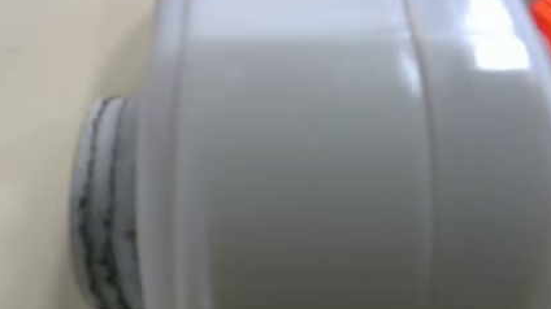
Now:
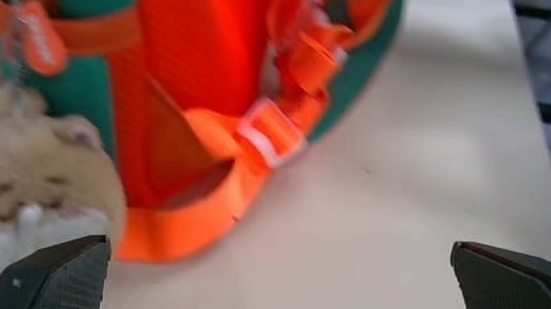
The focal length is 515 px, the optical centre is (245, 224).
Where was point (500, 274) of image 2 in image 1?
on the gripper
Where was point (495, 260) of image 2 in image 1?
on the gripper
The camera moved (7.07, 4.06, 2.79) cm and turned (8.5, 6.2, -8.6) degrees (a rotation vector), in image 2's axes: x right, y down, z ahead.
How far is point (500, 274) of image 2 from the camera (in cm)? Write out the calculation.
Same point in image 1: it moves with the camera, so can't triangulate
Depth by eye ≈ 8.7 cm
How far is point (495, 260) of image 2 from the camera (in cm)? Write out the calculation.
Same point in image 1: it moves with the camera, so can't triangulate
Depth by eye ≈ 8.9 cm
